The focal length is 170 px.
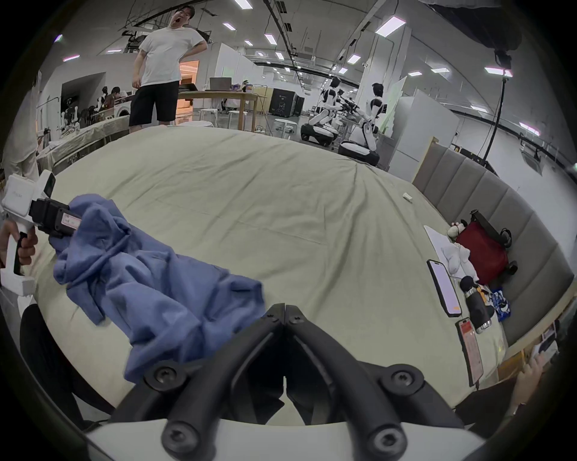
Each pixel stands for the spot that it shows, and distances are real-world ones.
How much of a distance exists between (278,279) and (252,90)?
2440 millimetres

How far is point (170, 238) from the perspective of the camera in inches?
9.28

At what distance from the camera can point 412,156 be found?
2.31m

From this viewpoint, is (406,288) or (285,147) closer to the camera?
(406,288)

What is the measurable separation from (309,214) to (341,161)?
0.58m

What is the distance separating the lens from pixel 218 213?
0.30 m

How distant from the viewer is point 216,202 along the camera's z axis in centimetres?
33.0

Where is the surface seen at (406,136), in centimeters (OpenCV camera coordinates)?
(199.0, -159.4, 215.7)

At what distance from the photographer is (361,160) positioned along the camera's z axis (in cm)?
251.3

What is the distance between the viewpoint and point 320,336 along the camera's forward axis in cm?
6.8

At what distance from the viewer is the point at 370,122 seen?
7.197 feet

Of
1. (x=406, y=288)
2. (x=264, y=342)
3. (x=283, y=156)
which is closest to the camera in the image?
(x=264, y=342)

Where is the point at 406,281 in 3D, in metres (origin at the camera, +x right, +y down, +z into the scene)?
(0.232, 0.100, 0.277)

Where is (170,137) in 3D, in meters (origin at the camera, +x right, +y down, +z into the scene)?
(-0.604, -0.477, 0.651)

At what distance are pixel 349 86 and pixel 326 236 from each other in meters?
8.43

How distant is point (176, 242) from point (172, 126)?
46.13 inches

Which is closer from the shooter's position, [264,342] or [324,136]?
[264,342]

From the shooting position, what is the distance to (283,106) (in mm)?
6310

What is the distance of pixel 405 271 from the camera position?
11.76 inches

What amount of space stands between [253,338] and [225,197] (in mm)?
327

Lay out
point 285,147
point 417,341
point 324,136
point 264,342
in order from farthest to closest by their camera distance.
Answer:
point 324,136, point 285,147, point 417,341, point 264,342

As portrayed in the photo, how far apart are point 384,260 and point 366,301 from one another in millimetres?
118

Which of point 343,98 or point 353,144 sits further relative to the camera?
point 353,144
